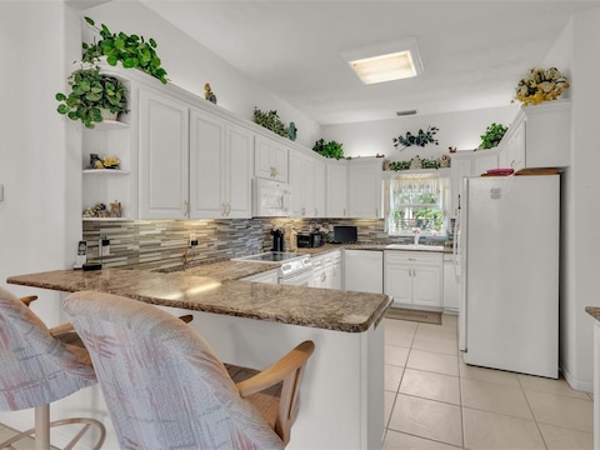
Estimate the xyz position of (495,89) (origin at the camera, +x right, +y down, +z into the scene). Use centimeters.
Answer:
(252, -174, 398)

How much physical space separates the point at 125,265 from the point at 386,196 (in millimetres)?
3960

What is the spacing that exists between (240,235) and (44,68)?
7.35 feet

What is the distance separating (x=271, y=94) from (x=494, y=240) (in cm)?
318

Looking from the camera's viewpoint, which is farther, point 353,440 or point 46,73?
point 46,73

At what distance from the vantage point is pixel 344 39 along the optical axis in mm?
2952

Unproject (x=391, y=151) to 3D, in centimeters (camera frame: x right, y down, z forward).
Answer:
(155, -123, 533)

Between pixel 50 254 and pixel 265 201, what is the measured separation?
6.38 feet

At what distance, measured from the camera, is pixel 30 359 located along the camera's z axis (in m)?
1.30

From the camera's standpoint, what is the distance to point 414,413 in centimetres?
220

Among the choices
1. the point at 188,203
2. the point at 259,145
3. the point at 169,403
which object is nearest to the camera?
the point at 169,403

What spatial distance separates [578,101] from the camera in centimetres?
243

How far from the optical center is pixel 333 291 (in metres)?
1.50

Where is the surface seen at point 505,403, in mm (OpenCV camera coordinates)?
(1527, 1319, 2290)

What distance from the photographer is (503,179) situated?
2732 millimetres

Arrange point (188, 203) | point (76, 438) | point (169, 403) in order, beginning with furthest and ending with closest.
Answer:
point (188, 203)
point (76, 438)
point (169, 403)

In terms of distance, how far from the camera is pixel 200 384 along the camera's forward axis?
83 cm

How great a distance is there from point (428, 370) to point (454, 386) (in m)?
0.30

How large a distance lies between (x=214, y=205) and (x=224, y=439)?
7.24 ft

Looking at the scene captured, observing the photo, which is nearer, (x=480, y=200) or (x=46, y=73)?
(x=46, y=73)

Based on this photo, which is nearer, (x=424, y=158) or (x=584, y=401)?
(x=584, y=401)

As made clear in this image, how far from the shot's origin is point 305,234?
16.0ft

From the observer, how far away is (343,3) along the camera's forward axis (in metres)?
2.46
